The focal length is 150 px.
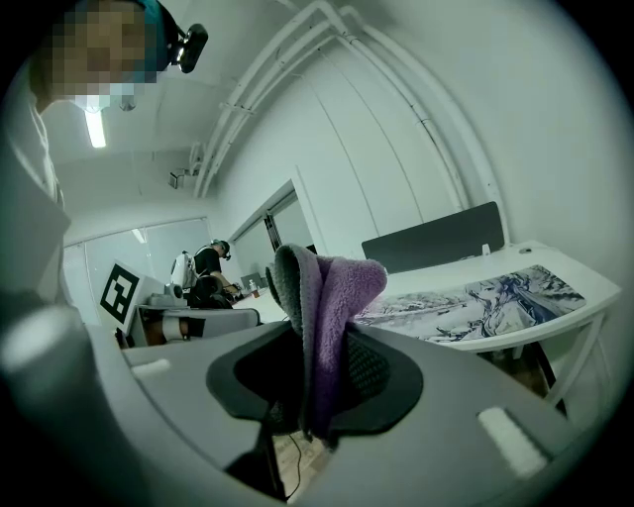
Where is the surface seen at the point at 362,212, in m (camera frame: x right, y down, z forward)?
(0.322, -0.255, 1.036)

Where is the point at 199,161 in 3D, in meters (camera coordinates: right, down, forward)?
(-1.919, -1.403, 1.865)

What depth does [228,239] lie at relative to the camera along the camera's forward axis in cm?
265.6

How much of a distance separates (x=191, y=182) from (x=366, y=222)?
10.840 ft

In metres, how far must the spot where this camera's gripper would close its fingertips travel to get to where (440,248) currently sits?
0.882

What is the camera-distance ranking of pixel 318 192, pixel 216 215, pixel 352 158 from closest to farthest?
pixel 352 158, pixel 318 192, pixel 216 215

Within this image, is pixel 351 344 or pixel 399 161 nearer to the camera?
pixel 351 344

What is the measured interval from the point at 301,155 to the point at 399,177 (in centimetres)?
87.4

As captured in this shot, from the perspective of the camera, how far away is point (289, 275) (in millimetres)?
100

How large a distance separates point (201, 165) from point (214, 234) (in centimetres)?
133.1

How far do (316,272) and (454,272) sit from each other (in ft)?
2.607

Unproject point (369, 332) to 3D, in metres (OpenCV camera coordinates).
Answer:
(0.032, 0.052, 0.082)

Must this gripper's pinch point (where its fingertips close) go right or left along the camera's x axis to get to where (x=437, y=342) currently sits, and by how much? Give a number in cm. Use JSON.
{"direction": "right", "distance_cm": 31.8}

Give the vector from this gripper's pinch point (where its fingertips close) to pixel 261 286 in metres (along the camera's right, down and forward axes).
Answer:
(-0.825, 0.524, 1.992)

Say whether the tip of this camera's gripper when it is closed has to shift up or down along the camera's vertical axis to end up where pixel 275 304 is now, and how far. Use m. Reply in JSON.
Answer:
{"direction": "down", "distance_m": 0.406}

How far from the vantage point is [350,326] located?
0.089 meters

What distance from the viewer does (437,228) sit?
663 mm

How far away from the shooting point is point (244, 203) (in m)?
2.010

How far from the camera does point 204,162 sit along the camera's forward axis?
172.9 centimetres

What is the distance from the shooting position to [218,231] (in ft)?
8.786

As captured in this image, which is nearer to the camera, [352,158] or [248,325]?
[248,325]

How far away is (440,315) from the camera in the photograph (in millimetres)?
372

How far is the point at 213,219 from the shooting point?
264.1cm

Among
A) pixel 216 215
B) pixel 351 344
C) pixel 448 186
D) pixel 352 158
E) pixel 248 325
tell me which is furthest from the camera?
pixel 216 215

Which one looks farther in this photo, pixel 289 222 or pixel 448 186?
pixel 289 222

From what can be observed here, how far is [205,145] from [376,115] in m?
2.371

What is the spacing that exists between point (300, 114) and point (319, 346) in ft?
5.544
